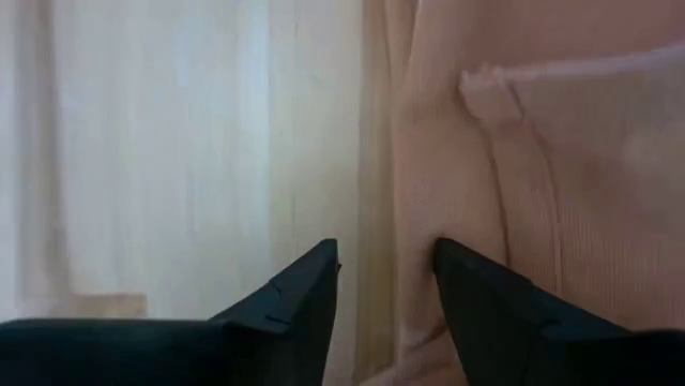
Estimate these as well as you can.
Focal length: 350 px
Input: Of point [136, 165] and point [482, 267], which has the smaller depth?
a: point [136, 165] b: point [482, 267]
Output: b
Input: How far off is point [652, 114] from whoever took this picture?
a: 10.3 centimetres b: 4.8 centimetres
Output: a
Input: Please tell me the depth of point [471, 307] as seen from the camera.
a: 7.9 centimetres b: 15.5 centimetres
Output: a
Input: Work out whether point [506, 280] or point [286, 186] is the more distant one.
a: point [506, 280] b: point [286, 186]
Output: b
Input: Can you tell how far point [347, 24] is from the camera?
a: 8.3 centimetres b: 12.2 centimetres
Output: b
Input: What's the as-the-crow-flies distance from point [482, 267] to point [471, 307]?
Output: 1.0 centimetres
